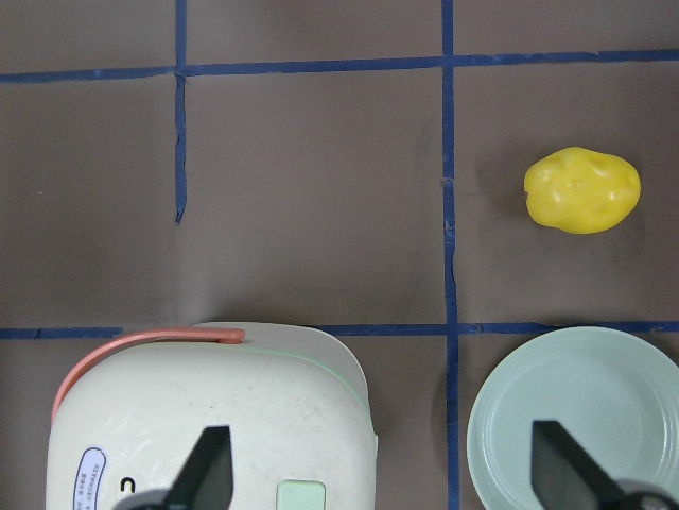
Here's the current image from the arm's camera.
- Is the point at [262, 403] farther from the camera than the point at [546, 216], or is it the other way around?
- the point at [546, 216]
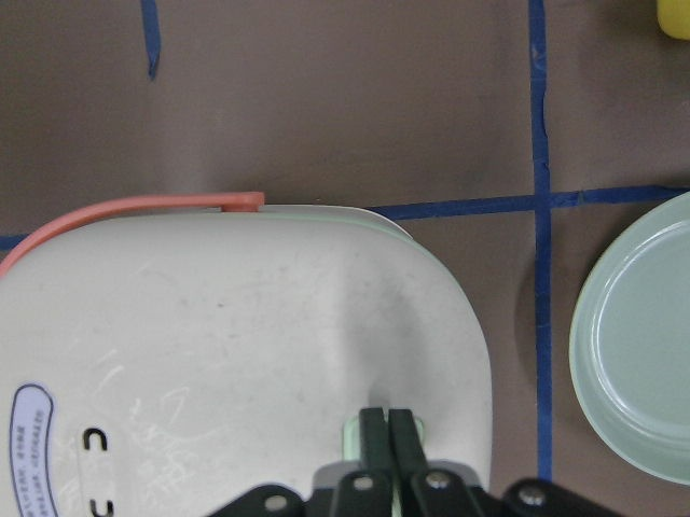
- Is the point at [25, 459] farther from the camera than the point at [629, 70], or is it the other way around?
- the point at [629, 70]
